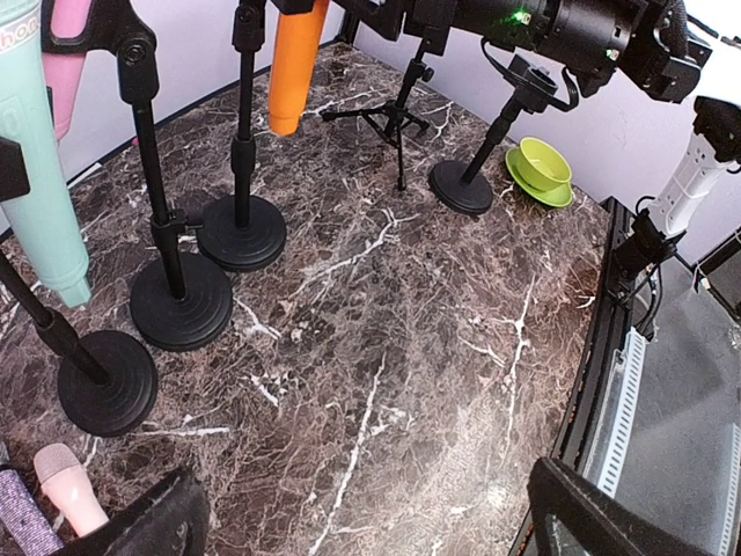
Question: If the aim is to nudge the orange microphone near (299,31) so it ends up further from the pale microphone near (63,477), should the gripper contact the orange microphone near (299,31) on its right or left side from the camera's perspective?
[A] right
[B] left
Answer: B

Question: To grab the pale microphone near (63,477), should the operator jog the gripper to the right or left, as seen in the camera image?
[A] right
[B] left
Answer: B

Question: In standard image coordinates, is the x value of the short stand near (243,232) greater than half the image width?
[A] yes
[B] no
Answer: B

